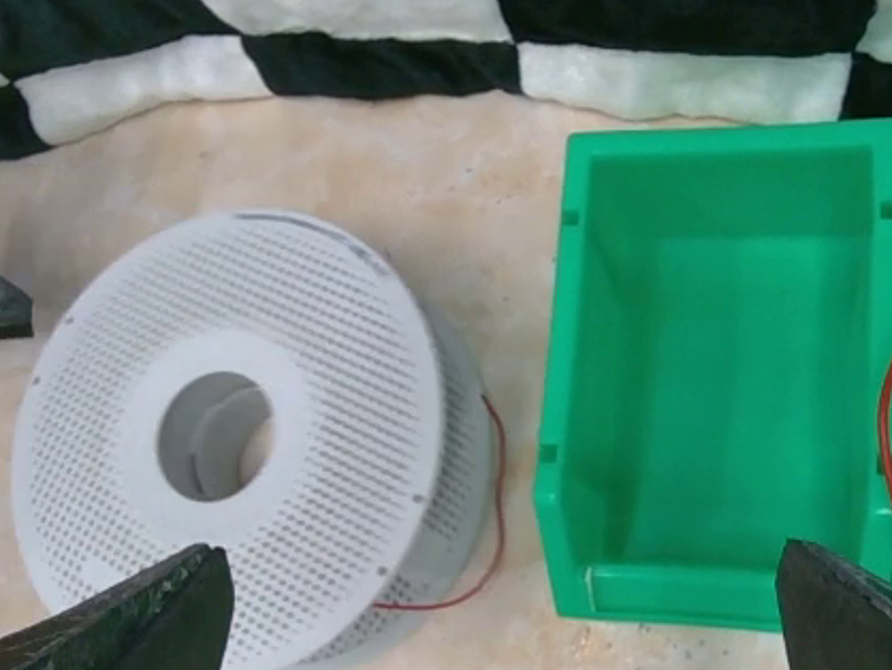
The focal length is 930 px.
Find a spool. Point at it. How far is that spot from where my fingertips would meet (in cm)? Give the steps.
Where the fingertips would meet: at (502, 558), depth ~ 14.9 cm
Spool: at (252, 423), depth ~ 40.9 cm
Forward = object depth - fingertip depth = 40.9 - 14.9 = 26.0 cm
Right of the fingertips ~ -11.8 cm
Down from the fingertips ~ -2.4 cm
Straight-line distance = sqrt(forward**2 + right**2 + down**2) = sqrt(26.0**2 + (-11.8)**2 + (-2.4)**2) = 28.7 cm
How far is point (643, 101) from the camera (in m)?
0.417
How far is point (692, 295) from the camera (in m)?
0.406
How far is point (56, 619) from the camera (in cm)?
10.5
